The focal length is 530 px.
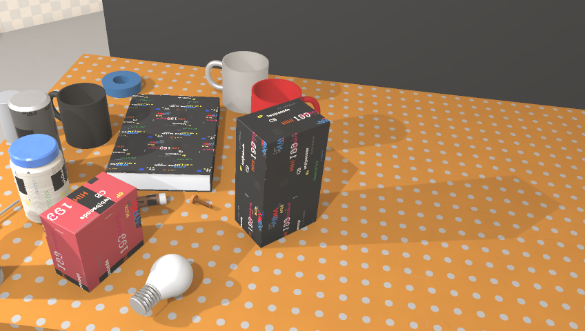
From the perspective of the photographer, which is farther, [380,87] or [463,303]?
[380,87]

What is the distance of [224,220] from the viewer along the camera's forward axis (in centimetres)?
75.0

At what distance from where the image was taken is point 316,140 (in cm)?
66.1

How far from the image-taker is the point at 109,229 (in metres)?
0.62

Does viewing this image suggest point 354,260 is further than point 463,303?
Yes

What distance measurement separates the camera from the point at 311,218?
75.1cm

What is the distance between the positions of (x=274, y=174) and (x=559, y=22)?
836 millimetres

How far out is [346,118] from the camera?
0.99 metres

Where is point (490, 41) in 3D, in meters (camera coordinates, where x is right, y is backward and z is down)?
(0.441, -1.179, -0.277)

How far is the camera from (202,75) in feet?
3.53

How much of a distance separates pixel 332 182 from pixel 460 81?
1.875 feet

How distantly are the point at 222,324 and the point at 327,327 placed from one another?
122mm

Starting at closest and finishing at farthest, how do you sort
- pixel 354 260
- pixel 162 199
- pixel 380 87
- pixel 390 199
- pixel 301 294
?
pixel 301 294 < pixel 354 260 < pixel 162 199 < pixel 390 199 < pixel 380 87

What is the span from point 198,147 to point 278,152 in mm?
236

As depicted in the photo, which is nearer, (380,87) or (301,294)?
(301,294)

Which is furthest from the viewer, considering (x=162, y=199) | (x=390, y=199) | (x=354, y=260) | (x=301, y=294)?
(x=390, y=199)

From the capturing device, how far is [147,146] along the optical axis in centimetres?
81.7

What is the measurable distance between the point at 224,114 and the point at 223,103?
0.121ft

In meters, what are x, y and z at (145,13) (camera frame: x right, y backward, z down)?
(-0.335, -1.211, -0.348)

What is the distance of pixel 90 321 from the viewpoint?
0.60 metres

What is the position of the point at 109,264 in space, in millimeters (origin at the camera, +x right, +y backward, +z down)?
(-224, -649, 121)

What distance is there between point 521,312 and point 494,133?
1.364ft

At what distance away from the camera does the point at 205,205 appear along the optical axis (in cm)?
76.0
